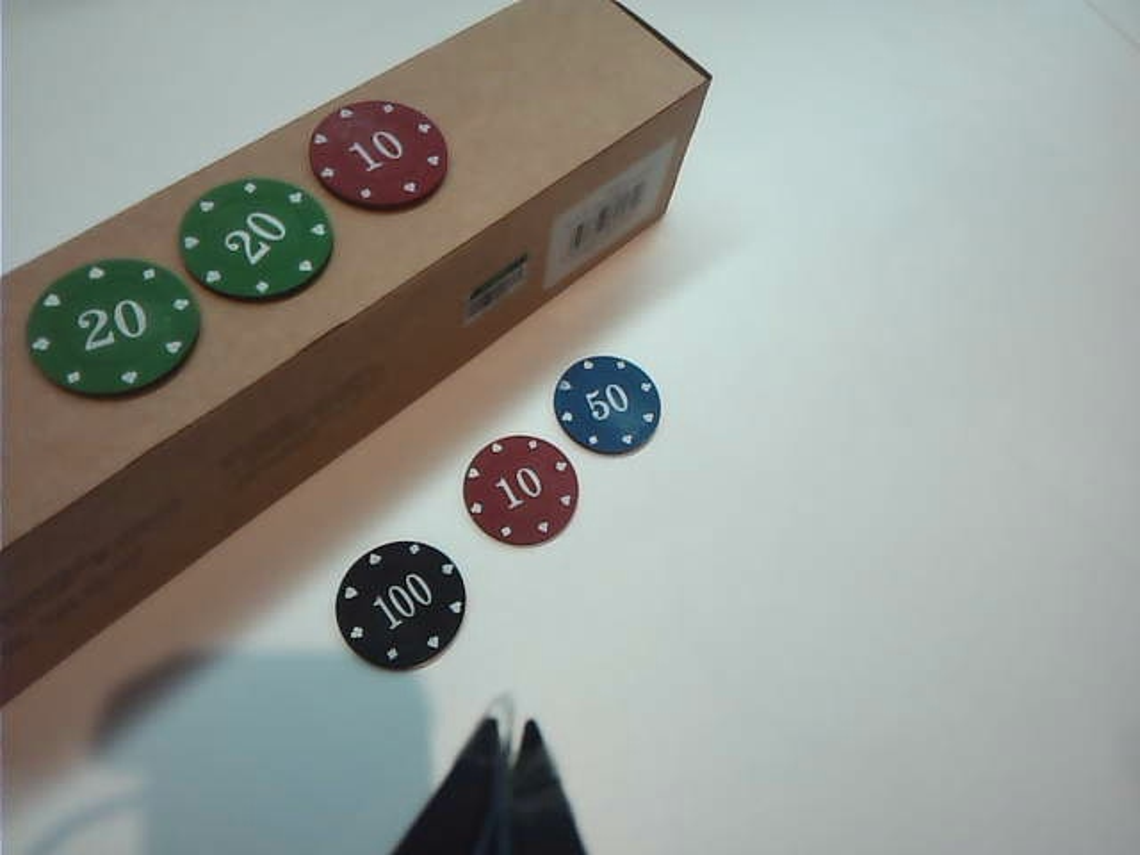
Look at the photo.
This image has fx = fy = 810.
Input: If a cursor moved straight across the picture from right to left, would it pass the red chip at (378, 152) before the blue chip at (608, 401)?
Output: no
Input: If you subtract the horizontal image position of the red chip at (378, 152) from that of the blue chip at (608, 401), measured from the left edge, is the result positive?
Output: yes
